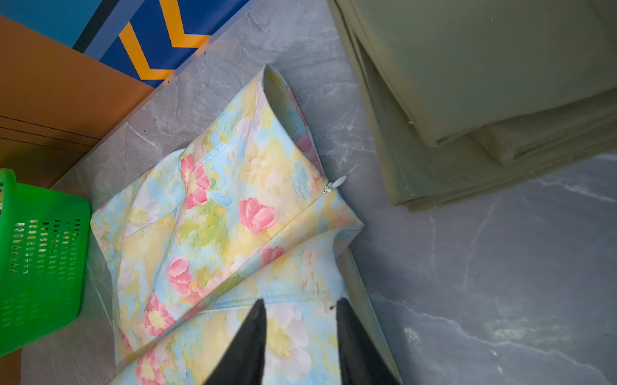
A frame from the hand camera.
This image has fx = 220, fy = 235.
Q1. Left or right: in which direction does the green basket located at x=52, y=215 need to move to be horizontally centred, with the camera kept still?
Options: left | right
A1. right

Q2. How does the green basket located at x=52, y=215 compare with the cloth located at x=228, y=229 in distance from the camera? Answer farther or closer.
Options: closer | farther
A2. farther

Q3. What's the sideways direction that gets the gripper in line with the cloth located at x=228, y=229?
Options: right | left
A3. left

